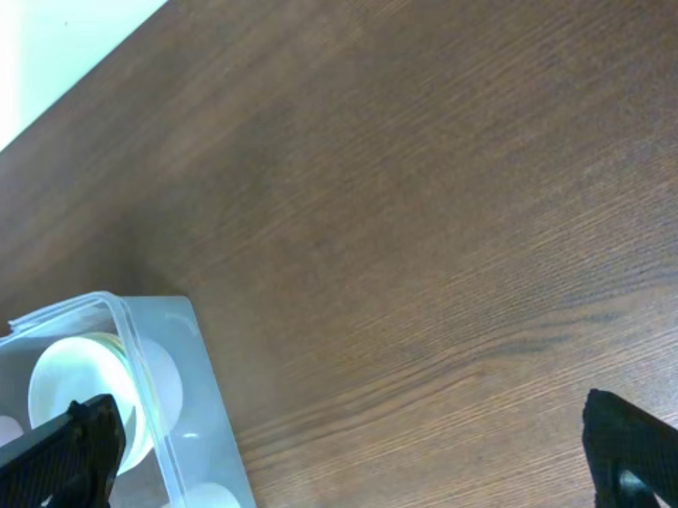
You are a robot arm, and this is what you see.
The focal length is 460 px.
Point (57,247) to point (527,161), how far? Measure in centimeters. 46.1
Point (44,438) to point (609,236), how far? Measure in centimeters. 32.8
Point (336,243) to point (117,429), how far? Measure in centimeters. 28.4
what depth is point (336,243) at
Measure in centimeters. 37.2
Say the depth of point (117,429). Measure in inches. 3.8
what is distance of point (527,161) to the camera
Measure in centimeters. 32.3
